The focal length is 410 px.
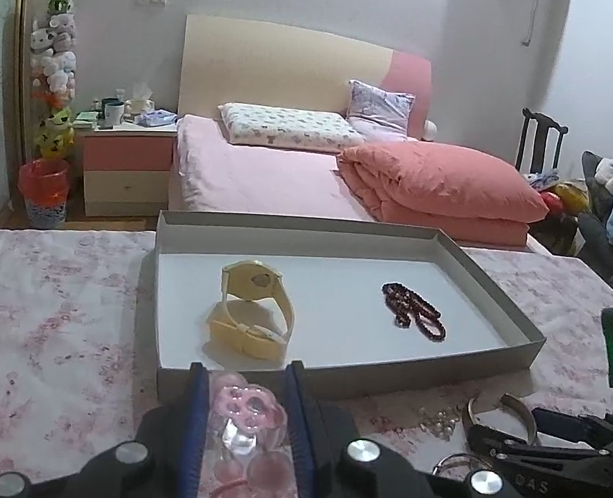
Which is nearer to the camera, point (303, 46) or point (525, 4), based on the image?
point (303, 46)

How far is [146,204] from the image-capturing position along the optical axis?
1.873 meters

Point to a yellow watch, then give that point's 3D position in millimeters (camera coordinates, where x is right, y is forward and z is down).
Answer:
[249,307], at (-45, 321, 46)

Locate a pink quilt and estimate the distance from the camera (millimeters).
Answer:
(441, 180), 1259 millimeters

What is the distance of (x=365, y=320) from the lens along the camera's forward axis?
0.345 metres

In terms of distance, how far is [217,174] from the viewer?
4.578 feet

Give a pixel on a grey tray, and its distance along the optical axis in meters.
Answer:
(349, 373), 0.246 meters

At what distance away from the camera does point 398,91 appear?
7.467ft

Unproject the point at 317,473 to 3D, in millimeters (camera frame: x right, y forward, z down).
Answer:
(3, 70, 43)

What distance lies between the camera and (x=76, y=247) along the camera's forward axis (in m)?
0.348

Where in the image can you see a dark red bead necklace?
(412, 310)

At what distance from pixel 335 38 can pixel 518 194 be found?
1316mm

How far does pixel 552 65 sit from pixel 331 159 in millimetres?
2220

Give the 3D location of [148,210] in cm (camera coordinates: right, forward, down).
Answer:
(-76.6, 188.6, -19.4)

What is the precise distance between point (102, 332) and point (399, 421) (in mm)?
218

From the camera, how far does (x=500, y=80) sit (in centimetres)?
254.4

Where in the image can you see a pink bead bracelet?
[249,420]

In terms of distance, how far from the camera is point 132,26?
172.0 centimetres

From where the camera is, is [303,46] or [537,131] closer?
[303,46]

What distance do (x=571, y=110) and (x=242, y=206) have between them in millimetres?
2621

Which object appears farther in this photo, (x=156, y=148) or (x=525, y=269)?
(x=156, y=148)

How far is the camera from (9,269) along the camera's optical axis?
293 millimetres
